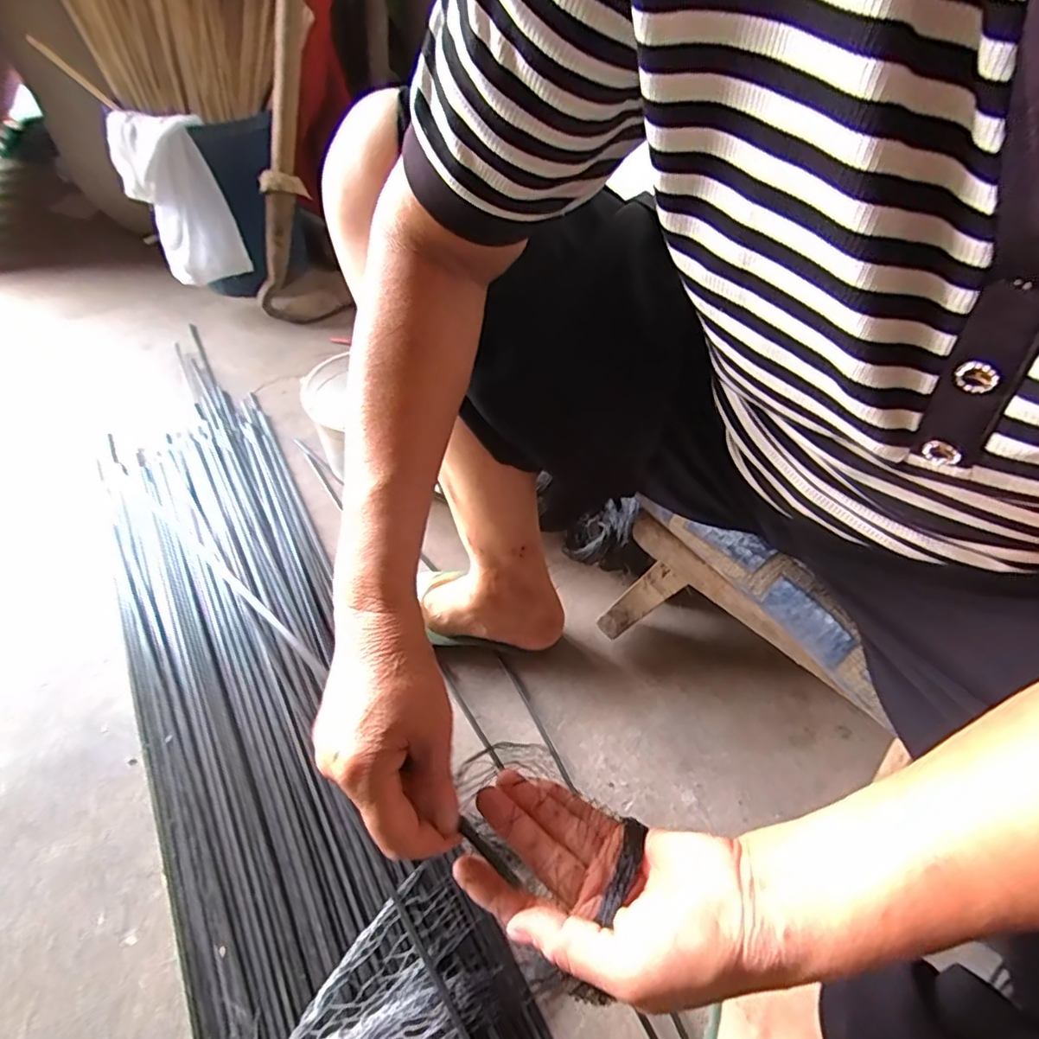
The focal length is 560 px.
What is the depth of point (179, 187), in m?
0.822
